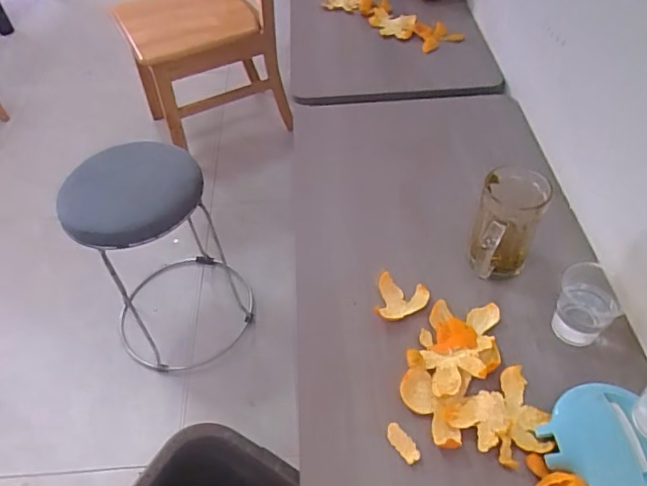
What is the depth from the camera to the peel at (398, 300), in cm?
66.6
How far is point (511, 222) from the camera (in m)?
0.62
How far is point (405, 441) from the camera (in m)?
0.55
